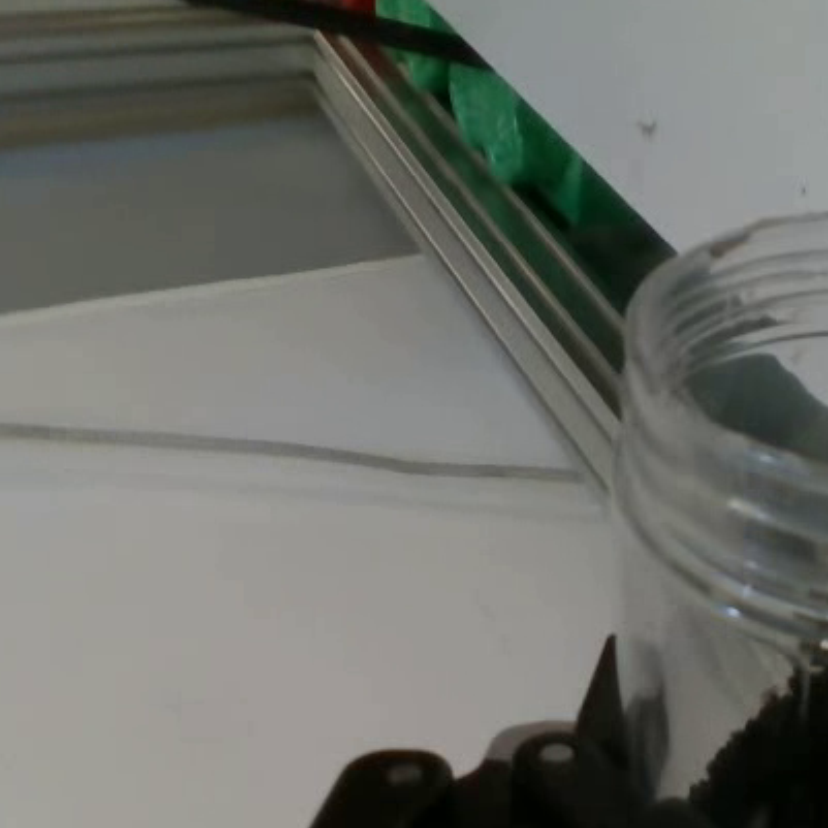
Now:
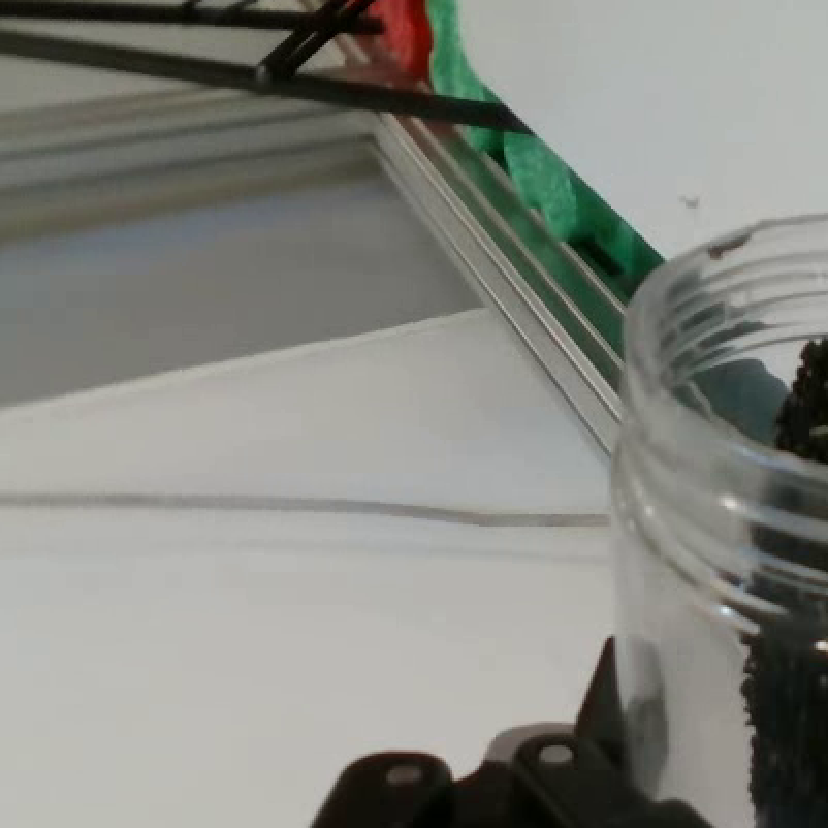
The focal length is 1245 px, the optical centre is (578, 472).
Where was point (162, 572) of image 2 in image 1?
[66, 509]
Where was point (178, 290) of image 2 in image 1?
[97, 218]
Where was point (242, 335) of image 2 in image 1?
[164, 268]
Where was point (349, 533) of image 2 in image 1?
[272, 476]
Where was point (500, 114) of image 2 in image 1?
[449, 43]
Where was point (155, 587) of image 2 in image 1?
[59, 523]
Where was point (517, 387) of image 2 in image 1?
[454, 335]
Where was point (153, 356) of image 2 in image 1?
[67, 284]
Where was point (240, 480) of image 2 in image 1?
[156, 416]
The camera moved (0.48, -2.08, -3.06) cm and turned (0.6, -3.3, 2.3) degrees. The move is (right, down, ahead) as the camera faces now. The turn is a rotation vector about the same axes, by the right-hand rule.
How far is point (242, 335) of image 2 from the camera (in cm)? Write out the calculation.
Match in image 1: (164, 268)
Lens distortion: small
Corrected for the turn = (164, 268) rotated by (-0.6, 3.3, -2.3) degrees = (235, 300)
Disparity in y = 300 − 335 = -35 px
Pixels from centre = 300 − 472 = -172 px
Depth = (focal length × move down − pixels from centre × move ahead) ÷ disparity = (1245 × (-2.08) − (-172) × (-3.06)) ÷ (-35) = (-2589.6 − 526.32) ÷ (-35) = -3115.92 ÷ (-35) = 89.0 cm
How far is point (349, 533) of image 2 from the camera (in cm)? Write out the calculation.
Match in image 1: (272, 476)
Lens distortion: small
Corrected for the turn = (272, 476) rotated by (-0.6, 3.3, -2.3) degrees = (348, 500)
Disparity in y = 500 − 533 = -33 px
Pixels from centre = 500 − 472 = 28 px
Depth = (focal length × move down − pixels from centre × move ahead) ÷ disparity = (1245 × (-2.08) − 28 × (-3.06)) ÷ (-33) = (-2589.6 − (-85.68)) ÷ (-33) = -2503.92 ÷ (-33) = 75.9 cm
